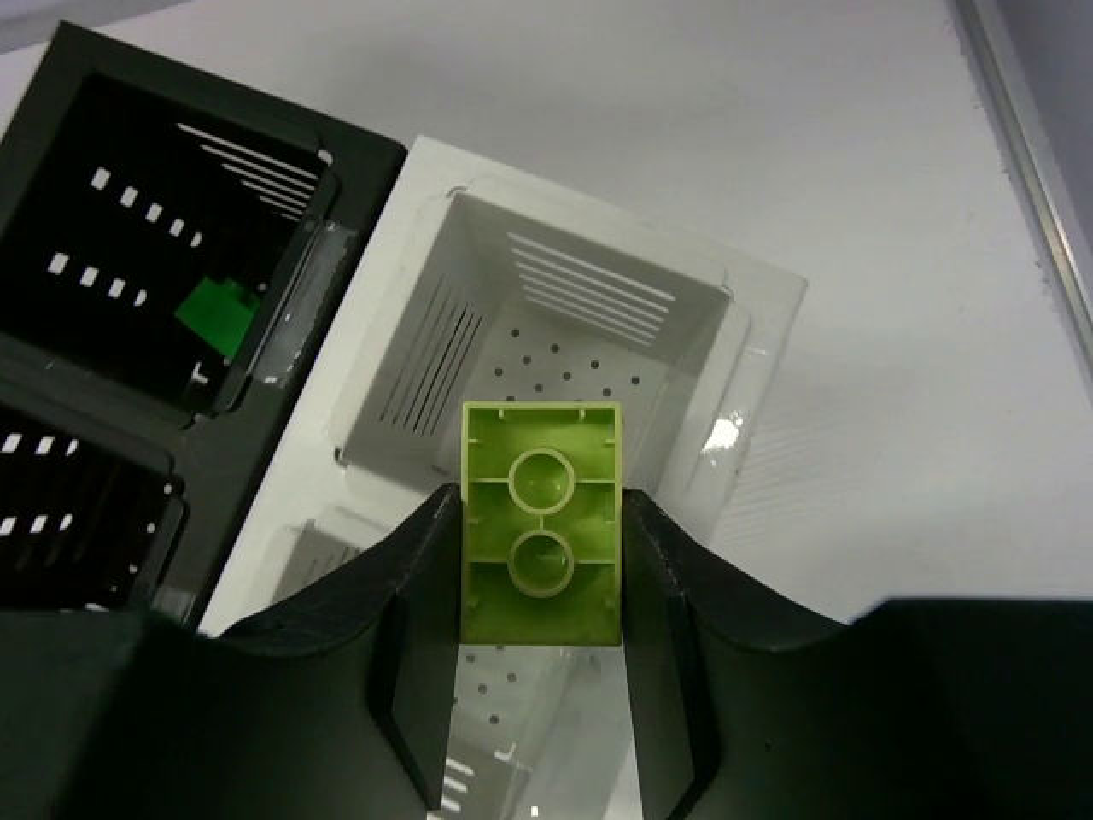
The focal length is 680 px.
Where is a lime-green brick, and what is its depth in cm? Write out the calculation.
Position in the image: (540, 460)
Edges: (541, 404), (541, 643)
Apparent span = 643 - 404 = 239 px
Physical span ≈ 4.7 cm
Distance from the camera = focal length * physical span / apparent span = 680 * 4.7 / 239 = 13.4 cm
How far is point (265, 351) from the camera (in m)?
0.170
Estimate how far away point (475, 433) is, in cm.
13.7
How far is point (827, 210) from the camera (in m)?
0.296
